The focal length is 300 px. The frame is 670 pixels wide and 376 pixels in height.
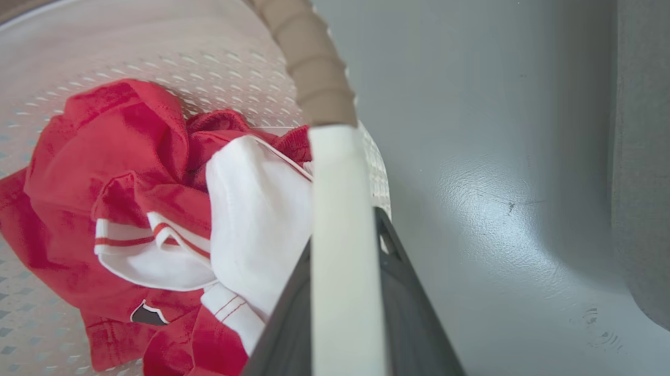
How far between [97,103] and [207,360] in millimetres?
155

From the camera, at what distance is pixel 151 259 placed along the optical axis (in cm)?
14.8

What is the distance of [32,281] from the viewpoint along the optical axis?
0.205 meters

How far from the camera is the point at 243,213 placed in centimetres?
14.2

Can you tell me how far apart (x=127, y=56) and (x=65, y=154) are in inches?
2.64

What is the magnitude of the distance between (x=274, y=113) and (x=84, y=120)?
0.354 ft

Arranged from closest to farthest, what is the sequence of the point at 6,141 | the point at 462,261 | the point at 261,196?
the point at 261,196 < the point at 6,141 < the point at 462,261

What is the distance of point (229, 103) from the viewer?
0.604ft

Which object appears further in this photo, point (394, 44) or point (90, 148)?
point (394, 44)

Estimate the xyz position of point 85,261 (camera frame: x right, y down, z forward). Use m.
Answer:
(-0.157, 0.047, 0.188)

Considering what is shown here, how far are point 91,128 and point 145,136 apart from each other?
34 mm

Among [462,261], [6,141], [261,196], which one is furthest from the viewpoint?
[462,261]

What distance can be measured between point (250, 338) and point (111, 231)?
0.276ft

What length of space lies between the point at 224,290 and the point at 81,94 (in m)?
0.143

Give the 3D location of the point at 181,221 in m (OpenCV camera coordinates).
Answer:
(-0.075, 0.017, 0.150)

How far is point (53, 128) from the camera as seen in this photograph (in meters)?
0.181

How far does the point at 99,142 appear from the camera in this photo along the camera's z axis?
0.538 ft

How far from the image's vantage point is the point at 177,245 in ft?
0.480

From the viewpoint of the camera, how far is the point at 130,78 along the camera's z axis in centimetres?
16.7

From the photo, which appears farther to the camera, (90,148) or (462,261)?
(462,261)

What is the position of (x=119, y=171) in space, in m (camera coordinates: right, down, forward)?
(-0.114, -0.009, 0.160)

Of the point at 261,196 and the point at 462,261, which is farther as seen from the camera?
the point at 462,261

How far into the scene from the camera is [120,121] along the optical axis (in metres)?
0.162
